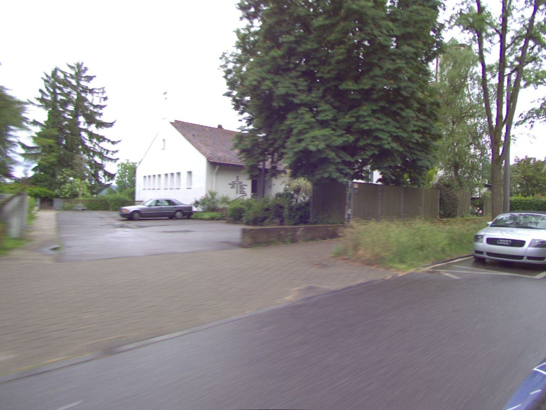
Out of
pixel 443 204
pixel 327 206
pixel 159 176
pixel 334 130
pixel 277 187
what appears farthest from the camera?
pixel 159 176

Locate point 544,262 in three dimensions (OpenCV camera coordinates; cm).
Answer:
(626, 126, 783)

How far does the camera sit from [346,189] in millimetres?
13801

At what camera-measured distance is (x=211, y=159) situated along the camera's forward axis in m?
24.1

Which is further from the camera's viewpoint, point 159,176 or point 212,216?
point 159,176

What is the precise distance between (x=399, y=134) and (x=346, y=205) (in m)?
3.70

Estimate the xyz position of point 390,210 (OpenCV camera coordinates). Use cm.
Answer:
(538, 24, 1544)

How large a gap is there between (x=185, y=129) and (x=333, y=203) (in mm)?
18854

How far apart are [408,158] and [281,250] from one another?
407 inches

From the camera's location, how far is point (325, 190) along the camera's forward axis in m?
14.6

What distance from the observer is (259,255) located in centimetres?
853

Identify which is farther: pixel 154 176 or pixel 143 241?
pixel 154 176

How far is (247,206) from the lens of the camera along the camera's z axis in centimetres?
1991

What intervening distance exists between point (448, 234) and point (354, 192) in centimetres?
424

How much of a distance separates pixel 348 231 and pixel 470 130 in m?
20.3

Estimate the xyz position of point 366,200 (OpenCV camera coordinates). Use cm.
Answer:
(393, -17, 1421)

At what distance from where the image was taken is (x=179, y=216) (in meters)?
23.0

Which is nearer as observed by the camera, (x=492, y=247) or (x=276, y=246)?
(x=492, y=247)

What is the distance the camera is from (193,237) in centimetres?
1200

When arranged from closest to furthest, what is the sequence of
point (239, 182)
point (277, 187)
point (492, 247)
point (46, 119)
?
point (492, 247) < point (239, 182) < point (277, 187) < point (46, 119)

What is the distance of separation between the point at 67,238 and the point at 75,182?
1302 inches

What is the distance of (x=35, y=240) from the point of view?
410 inches

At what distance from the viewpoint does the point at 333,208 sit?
46.7ft
